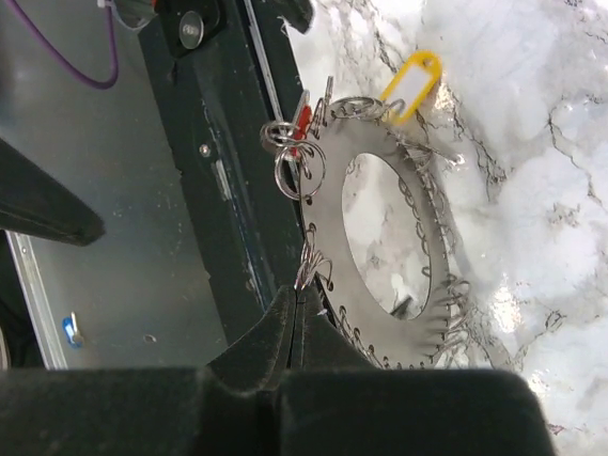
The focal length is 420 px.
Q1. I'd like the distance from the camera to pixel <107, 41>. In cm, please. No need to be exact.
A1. ~45 cm

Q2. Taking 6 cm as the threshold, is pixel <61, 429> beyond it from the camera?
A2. No

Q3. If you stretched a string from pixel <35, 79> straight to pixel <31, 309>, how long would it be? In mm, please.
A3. ~367 mm

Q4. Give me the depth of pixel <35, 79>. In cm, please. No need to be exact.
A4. ~55 cm

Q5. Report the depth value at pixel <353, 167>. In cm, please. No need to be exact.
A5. ~30 cm

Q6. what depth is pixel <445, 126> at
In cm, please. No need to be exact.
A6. ~26 cm

